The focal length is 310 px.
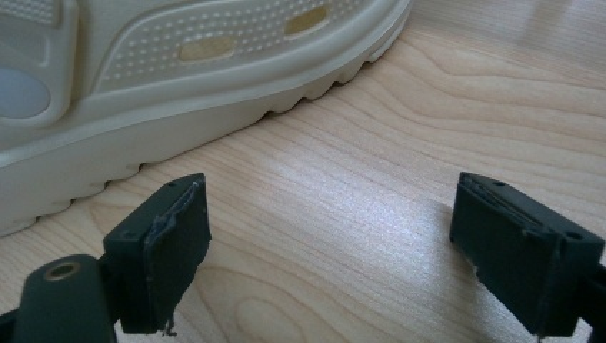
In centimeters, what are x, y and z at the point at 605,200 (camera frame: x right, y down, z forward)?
(9.8, 1.0, 10.0)

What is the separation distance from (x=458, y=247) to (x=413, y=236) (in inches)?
0.55

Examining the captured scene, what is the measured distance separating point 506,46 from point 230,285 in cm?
14.8

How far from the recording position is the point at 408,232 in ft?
0.345

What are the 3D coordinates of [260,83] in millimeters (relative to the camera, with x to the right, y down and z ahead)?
(-16, -33, 117)

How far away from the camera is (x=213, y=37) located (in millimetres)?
101

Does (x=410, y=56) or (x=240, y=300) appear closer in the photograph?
(x=240, y=300)

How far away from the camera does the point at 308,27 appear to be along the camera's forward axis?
0.368ft

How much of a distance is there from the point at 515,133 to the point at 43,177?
6.83 inches

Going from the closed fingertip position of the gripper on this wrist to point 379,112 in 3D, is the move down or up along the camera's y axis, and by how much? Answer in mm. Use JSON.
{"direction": "up", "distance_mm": 31}

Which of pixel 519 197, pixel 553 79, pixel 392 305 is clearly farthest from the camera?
pixel 553 79

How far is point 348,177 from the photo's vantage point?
0.117 m

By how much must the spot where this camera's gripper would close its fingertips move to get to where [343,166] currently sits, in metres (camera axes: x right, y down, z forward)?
(0.007, -0.008, 0.007)

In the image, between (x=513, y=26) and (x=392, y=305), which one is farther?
(x=513, y=26)

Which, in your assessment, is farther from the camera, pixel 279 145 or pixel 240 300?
pixel 279 145

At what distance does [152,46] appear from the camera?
0.096 metres

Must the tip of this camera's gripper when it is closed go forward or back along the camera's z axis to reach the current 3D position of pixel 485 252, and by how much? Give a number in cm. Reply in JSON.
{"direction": "back", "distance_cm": 3.7}

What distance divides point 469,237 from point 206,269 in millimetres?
85

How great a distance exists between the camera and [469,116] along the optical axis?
12.1cm

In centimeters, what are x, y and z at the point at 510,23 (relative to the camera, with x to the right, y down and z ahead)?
(9.3, -6.6, 13.8)

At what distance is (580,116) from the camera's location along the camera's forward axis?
0.114m

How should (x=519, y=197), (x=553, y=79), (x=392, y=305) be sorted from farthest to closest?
(x=553, y=79) > (x=392, y=305) > (x=519, y=197)

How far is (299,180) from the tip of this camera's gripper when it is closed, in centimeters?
1.3

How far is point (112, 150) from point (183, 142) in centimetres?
2.6

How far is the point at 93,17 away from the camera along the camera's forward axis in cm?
8.5

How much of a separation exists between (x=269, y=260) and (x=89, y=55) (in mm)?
85

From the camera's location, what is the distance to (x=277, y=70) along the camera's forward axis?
0.116m
